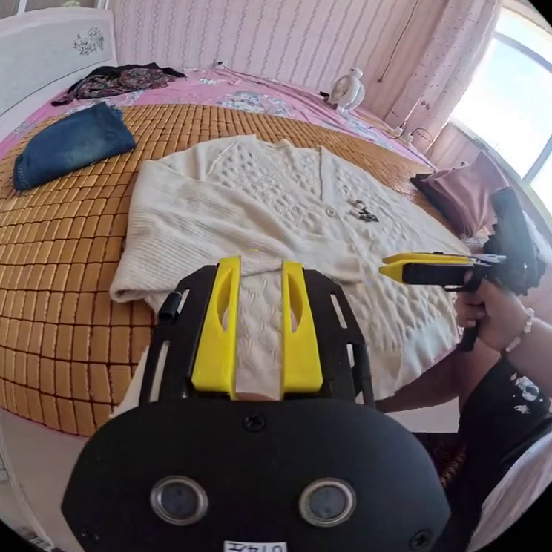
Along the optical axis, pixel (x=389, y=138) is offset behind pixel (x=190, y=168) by 27 inches.
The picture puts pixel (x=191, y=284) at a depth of 4 inches.
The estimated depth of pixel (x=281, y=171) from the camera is 15 inches.
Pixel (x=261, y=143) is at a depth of 17 inches.
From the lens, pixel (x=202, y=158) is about 13 inches away.
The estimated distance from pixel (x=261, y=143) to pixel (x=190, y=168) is 8 inches.
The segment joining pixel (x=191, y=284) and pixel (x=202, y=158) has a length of 13 inches.
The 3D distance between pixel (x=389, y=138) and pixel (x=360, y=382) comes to 56 inches.
